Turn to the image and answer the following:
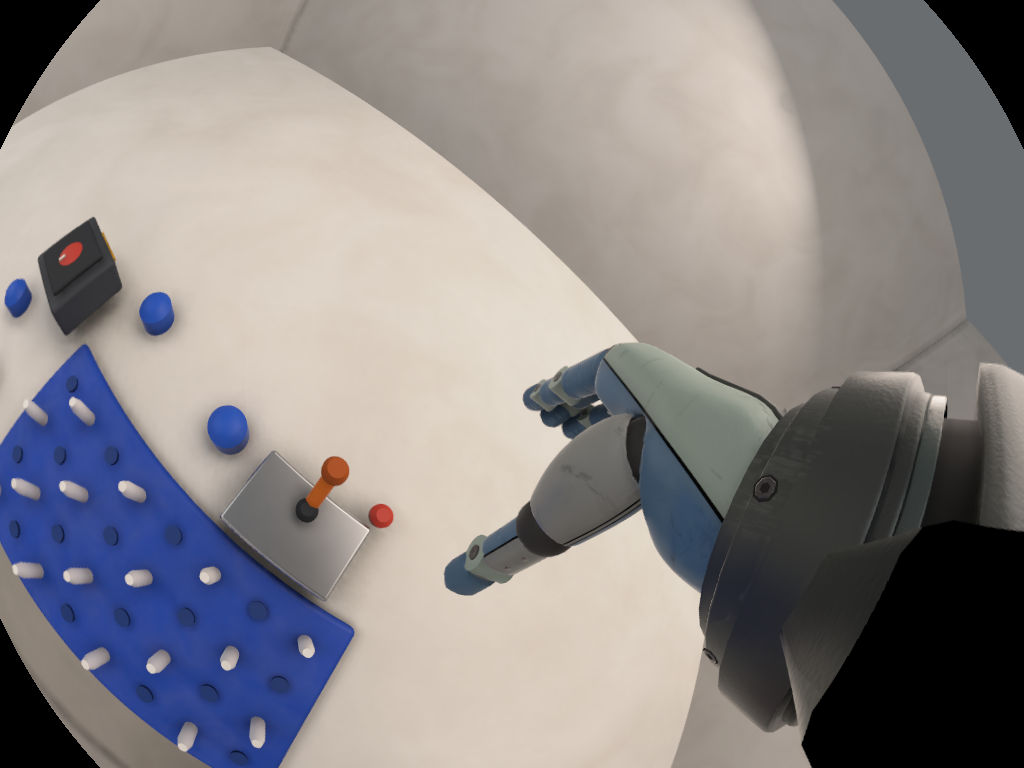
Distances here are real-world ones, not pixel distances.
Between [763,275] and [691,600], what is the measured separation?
1.578 meters

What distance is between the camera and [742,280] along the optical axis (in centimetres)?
144.2

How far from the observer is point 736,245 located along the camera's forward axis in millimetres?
1348

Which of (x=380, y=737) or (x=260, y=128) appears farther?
(x=260, y=128)

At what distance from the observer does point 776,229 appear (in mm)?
1196

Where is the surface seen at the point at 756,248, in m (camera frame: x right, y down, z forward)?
(1.233, -0.683, 1.306)

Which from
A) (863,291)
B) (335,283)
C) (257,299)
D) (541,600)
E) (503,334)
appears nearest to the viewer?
(257,299)

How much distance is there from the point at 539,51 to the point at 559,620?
2054 millimetres

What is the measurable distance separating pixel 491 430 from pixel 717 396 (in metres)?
0.489

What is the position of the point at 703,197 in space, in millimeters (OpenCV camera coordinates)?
(919, -895, 1277)

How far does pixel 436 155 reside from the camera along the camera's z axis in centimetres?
85.2

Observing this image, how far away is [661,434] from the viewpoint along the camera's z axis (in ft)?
0.211

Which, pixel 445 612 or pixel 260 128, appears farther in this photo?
pixel 260 128

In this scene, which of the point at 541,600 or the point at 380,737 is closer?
the point at 380,737

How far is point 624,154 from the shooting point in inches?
51.05

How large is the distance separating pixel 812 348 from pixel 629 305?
1.197 m

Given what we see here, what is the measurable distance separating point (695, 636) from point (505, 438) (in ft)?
2.424

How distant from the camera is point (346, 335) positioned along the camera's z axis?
1.480 ft

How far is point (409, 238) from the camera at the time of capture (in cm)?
62.0

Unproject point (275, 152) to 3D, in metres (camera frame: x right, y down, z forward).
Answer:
(-0.515, -0.504, 0.489)

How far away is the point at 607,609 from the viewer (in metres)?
0.505

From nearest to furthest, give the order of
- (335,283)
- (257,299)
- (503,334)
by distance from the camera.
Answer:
(257,299), (335,283), (503,334)

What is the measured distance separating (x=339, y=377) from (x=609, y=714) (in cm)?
73.4
